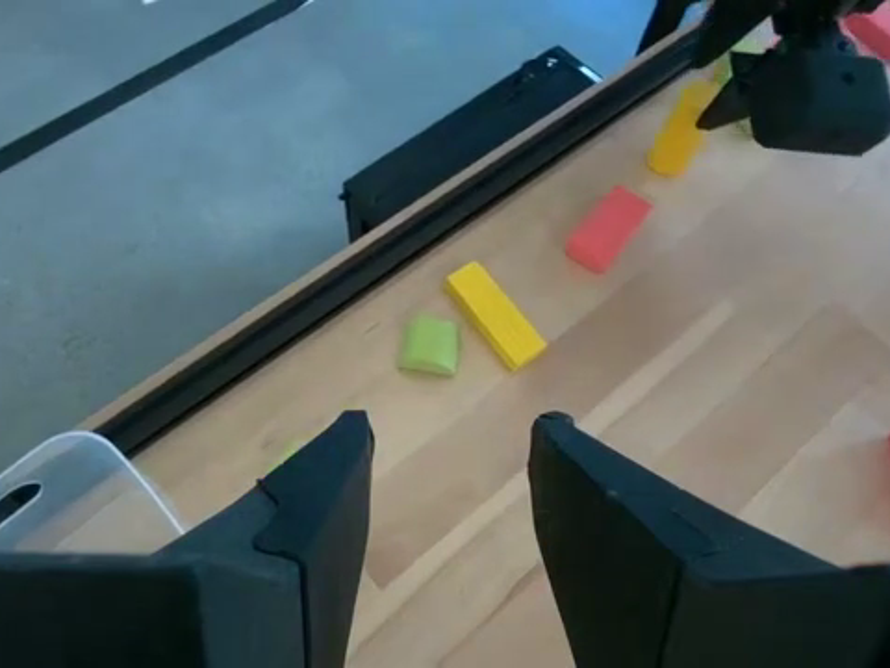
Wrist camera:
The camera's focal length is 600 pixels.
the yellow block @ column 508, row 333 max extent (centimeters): 7.3
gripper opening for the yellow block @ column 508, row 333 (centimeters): 2.8
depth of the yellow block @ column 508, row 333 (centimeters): 36.9
